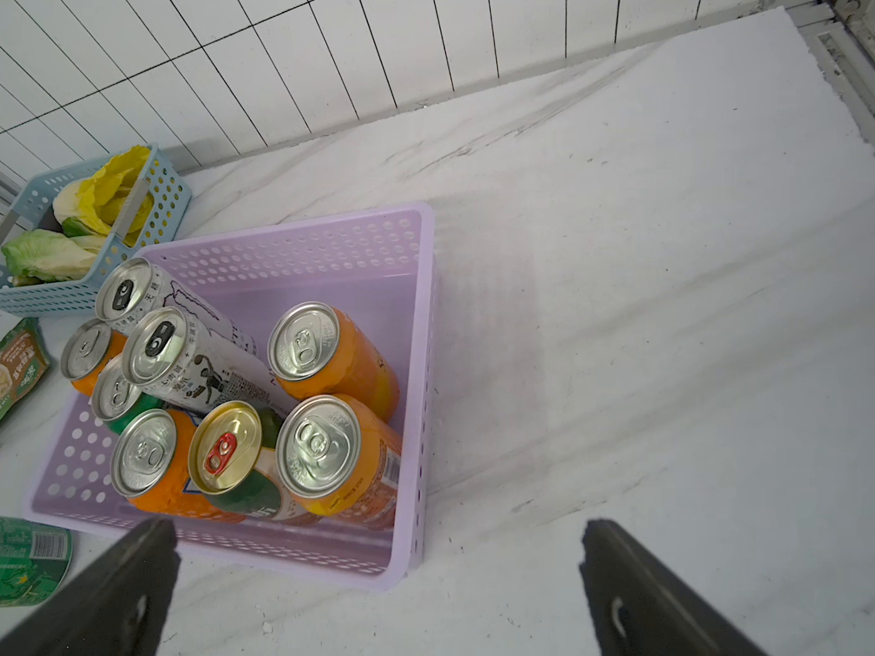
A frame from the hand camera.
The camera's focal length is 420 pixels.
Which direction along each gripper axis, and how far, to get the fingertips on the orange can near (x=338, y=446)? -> Left 2.4 centimetres / down 8.7 centimetres / forward 11.7 centimetres.
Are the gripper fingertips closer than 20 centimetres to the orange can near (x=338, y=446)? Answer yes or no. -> Yes.
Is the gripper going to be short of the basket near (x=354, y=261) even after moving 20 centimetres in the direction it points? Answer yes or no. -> Yes.
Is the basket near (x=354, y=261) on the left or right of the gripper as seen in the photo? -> Left.
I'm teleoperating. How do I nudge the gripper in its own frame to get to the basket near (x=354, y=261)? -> Left 2.6 centimetres / down 6.6 centimetres / forward 32.9 centimetres.
